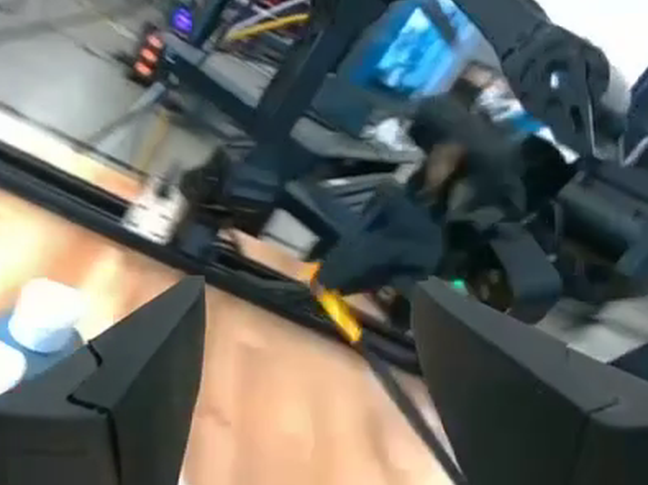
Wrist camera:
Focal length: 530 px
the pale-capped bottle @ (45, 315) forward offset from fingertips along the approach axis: 0.114 meters.
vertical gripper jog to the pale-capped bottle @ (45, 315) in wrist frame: 0.074 meters down.
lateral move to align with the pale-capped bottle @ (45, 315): 0.110 meters to the left.
